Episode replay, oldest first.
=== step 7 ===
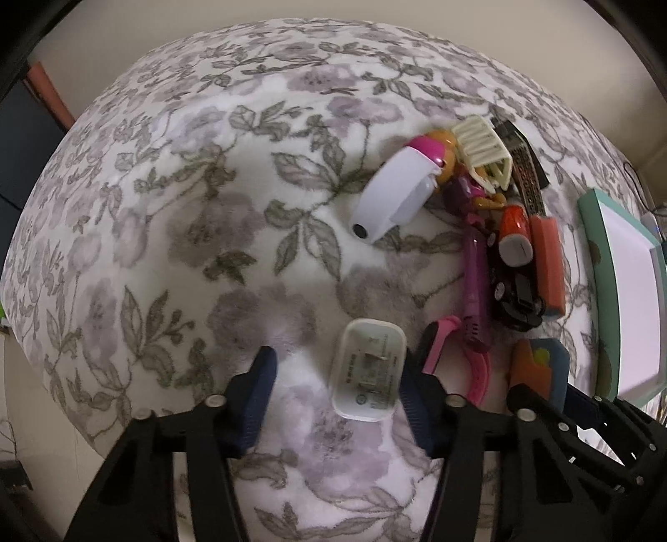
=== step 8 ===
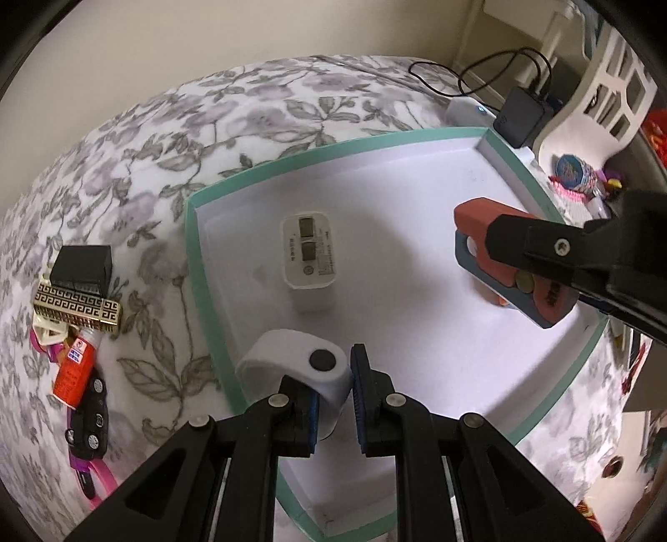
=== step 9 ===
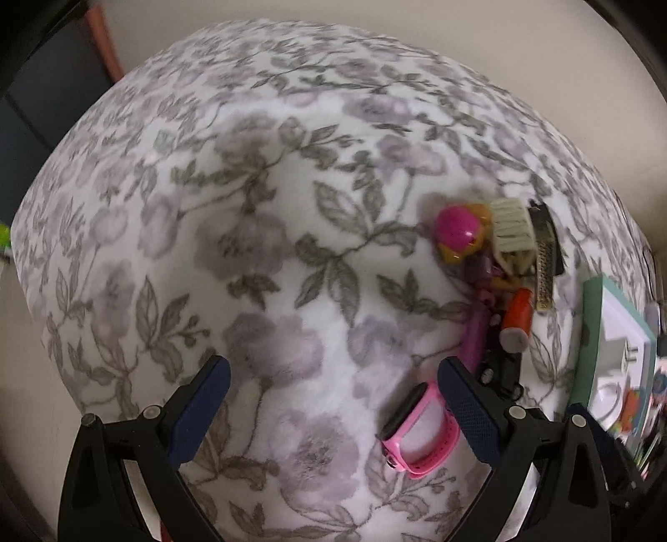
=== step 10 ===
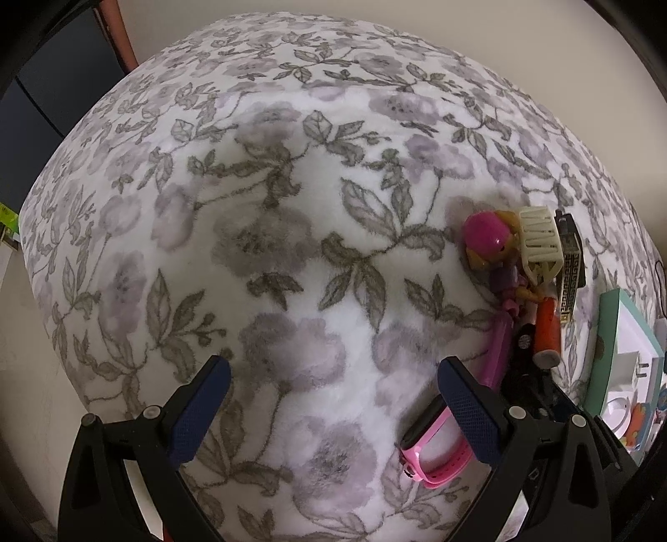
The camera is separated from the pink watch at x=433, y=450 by 0.134 metres.
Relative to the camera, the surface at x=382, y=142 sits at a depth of 0.188 metres.
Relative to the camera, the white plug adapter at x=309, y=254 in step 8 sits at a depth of 0.118 metres.
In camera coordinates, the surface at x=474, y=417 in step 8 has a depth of 0.066 metres.
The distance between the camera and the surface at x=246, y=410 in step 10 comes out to 0.138 metres.
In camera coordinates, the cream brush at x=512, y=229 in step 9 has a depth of 0.138 metres.
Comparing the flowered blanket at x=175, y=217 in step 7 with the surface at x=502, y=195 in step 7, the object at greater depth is the flowered blanket at x=175, y=217 in step 7.
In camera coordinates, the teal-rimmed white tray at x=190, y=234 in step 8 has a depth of 0.146 metres.
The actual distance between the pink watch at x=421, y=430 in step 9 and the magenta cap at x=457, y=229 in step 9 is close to 0.134 metres.
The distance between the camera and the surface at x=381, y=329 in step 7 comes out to 0.102 metres.
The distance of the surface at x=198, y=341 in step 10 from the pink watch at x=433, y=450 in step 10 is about 0.170 metres.
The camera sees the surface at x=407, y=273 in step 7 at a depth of 0.149 metres.
